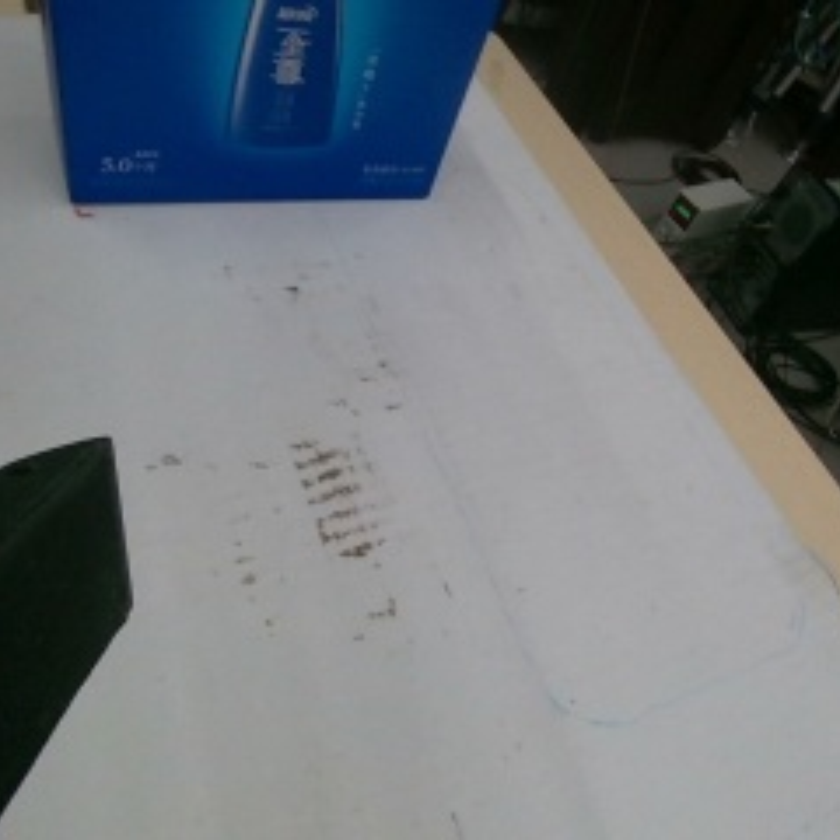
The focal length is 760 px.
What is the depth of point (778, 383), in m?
1.65
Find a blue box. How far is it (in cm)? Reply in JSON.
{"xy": [236, 99], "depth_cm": 44.4}
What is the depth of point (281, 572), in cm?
35.8
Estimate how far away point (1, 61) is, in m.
0.53
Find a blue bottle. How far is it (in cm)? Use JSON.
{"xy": [281, 113], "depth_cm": 46.3}
